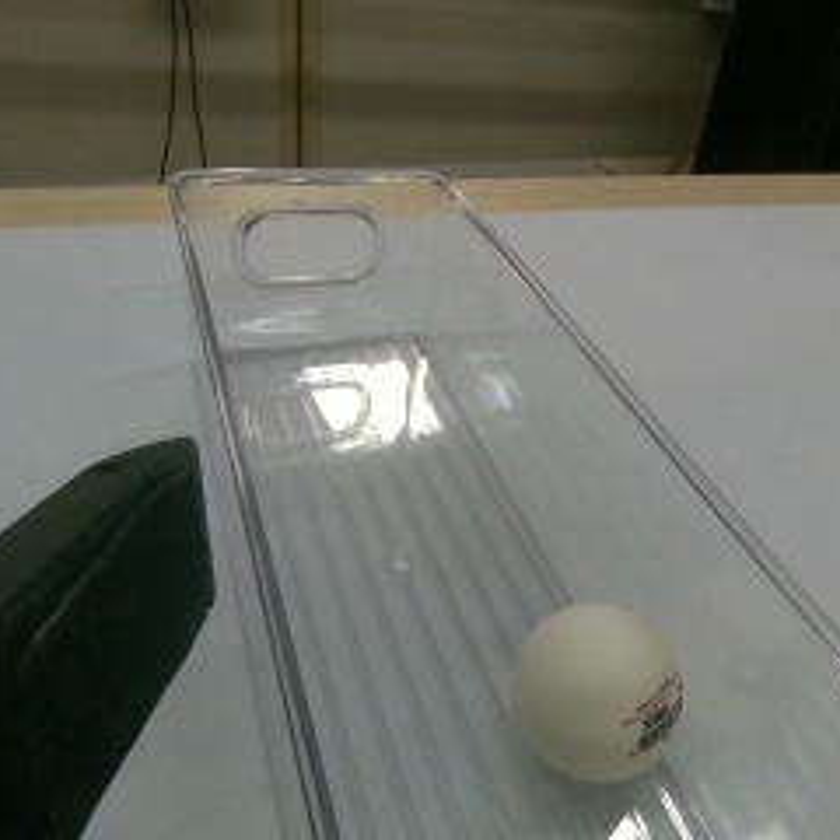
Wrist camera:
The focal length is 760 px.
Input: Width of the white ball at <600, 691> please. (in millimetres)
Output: About 38 millimetres
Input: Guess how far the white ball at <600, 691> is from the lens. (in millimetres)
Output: About 170 millimetres
